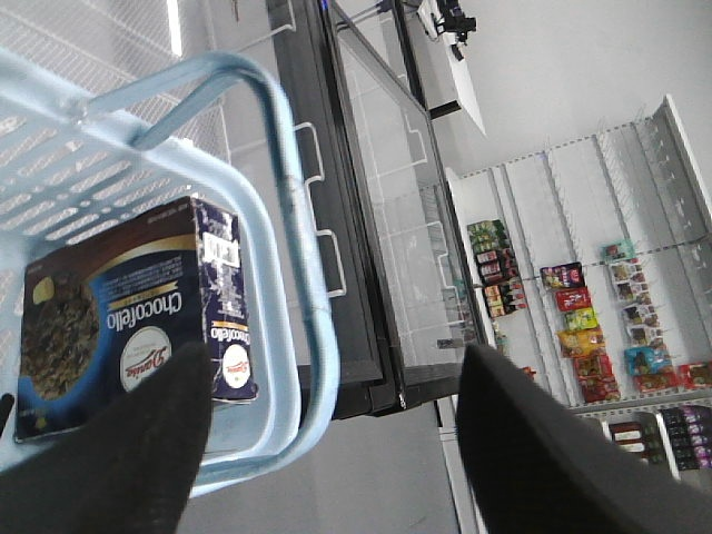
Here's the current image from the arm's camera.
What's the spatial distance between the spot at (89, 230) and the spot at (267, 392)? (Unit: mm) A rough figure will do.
172 mm.

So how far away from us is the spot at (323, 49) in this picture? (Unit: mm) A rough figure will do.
1159 mm.

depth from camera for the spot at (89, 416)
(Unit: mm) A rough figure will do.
326 mm.

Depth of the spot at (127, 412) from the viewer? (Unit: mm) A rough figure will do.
85 mm.

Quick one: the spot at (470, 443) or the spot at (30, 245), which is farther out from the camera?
The spot at (30, 245).

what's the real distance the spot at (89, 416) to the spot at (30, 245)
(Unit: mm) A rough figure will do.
140 mm.

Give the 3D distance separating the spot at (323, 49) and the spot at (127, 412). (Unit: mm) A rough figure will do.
1157 mm.

